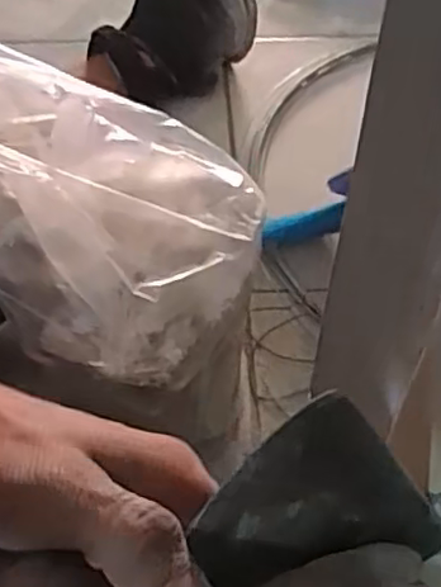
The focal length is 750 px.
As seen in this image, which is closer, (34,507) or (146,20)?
(34,507)

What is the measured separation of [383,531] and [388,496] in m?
0.015

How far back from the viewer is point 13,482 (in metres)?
0.185

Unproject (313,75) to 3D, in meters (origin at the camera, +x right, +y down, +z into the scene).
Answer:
(0.104, -0.241, 0.881)

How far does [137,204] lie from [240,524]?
31.9 cm

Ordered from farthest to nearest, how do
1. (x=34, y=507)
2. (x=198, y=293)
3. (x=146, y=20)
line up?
(x=146, y=20), (x=198, y=293), (x=34, y=507)

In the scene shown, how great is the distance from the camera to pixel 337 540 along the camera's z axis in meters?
0.206

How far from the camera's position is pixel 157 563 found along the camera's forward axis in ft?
0.572

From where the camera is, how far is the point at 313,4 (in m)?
1.059

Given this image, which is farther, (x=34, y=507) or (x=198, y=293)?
(x=198, y=293)

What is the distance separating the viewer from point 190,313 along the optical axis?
1.553ft

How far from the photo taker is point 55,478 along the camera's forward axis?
0.184 m

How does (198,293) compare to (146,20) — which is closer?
(198,293)

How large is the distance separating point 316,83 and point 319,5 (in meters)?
0.232

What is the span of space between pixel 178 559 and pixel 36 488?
40 millimetres

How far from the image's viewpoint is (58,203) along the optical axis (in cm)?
44.6

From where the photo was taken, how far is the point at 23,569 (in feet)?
0.624

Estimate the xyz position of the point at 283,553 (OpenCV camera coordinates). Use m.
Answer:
(0.018, 0.073, 0.203)

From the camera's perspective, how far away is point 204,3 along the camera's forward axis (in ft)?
2.709

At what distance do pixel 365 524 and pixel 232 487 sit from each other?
0.164 ft

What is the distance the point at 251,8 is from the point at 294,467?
2.422 feet

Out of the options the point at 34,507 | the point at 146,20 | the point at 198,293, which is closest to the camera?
the point at 34,507

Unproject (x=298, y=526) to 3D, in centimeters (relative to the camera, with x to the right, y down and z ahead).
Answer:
(2.1, 6.3, 19.8)
